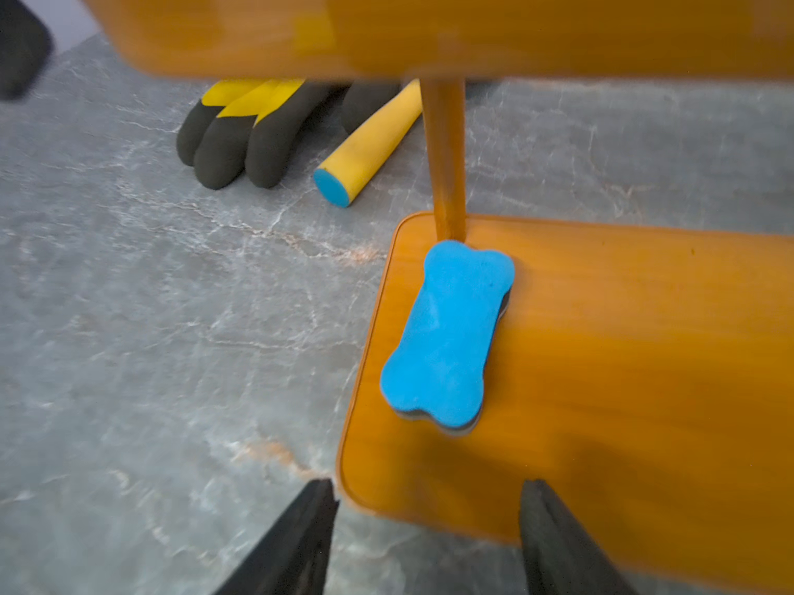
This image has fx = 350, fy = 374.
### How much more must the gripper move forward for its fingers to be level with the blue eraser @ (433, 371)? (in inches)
1.5 inches.

